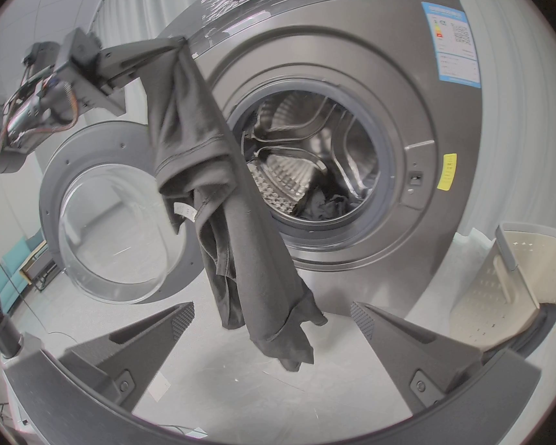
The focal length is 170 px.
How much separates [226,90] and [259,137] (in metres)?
0.35

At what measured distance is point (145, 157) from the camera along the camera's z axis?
256 millimetres

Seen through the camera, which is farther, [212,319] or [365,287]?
[212,319]

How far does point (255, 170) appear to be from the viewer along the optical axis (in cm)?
61.6

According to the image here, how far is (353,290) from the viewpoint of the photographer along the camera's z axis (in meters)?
0.40

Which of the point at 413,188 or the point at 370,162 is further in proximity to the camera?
the point at 370,162

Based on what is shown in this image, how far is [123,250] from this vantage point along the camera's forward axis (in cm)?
30.1

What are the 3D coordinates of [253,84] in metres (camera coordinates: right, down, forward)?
(-0.036, -0.217, 0.215)

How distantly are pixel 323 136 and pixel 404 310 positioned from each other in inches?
22.08

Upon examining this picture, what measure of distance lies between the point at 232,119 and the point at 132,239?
0.34 metres

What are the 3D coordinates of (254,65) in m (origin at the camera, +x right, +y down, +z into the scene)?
(-0.034, -0.239, 0.194)

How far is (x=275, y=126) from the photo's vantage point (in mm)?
528

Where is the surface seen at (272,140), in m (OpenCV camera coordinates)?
(-0.019, -0.290, 0.558)

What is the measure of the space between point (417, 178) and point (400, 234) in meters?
0.11

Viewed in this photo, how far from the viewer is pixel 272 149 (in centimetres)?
58.5

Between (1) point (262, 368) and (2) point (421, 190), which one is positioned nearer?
(2) point (421, 190)

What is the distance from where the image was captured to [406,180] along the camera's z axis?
0.21m

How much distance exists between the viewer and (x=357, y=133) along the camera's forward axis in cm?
43.9

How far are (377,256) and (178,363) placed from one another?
2.311 ft

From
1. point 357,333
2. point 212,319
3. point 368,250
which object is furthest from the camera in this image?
point 212,319

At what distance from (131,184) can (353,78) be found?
0.41 m

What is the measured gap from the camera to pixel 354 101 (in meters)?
0.18

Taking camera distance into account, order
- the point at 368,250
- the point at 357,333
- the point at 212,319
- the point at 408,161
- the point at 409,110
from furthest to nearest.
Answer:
the point at 212,319
the point at 357,333
the point at 368,250
the point at 408,161
the point at 409,110
